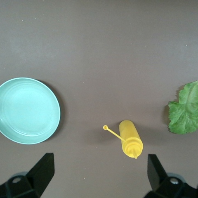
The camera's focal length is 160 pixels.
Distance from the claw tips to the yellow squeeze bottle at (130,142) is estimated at 198 mm.
